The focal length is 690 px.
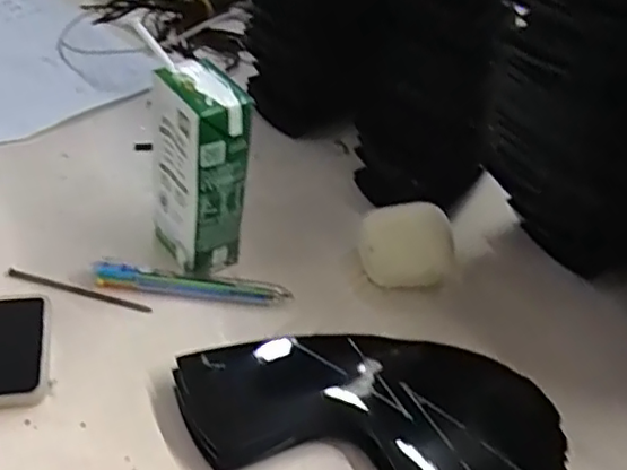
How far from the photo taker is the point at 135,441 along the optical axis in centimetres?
36.3

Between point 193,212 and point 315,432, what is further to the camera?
point 193,212

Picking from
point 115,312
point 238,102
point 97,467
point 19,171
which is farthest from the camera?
point 19,171

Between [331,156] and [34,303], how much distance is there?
28.0 cm

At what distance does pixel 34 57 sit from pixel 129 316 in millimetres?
363

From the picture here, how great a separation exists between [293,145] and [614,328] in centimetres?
27.2

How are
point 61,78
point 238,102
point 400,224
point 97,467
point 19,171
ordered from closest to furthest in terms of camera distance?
point 97,467 < point 238,102 < point 400,224 < point 19,171 < point 61,78

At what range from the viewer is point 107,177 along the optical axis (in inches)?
20.86

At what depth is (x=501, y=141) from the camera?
0.471 m

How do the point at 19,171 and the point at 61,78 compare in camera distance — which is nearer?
the point at 19,171

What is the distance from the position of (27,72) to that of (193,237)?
343 millimetres

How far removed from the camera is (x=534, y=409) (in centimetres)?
39.8

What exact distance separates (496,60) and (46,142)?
0.341 meters

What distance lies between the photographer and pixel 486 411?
15.48 inches

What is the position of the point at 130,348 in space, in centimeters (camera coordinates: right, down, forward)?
(-11.1, 6.9, 40.4)

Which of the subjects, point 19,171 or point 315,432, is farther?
point 19,171

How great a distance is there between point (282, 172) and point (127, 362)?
0.728 ft

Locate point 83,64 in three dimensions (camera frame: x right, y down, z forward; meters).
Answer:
(-0.219, -0.162, 0.634)

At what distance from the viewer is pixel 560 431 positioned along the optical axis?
0.393 meters

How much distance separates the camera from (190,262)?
1.459ft

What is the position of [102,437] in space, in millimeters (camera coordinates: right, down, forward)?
(-115, 111, 361)

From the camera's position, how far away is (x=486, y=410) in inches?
15.49

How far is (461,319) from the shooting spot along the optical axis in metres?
0.470
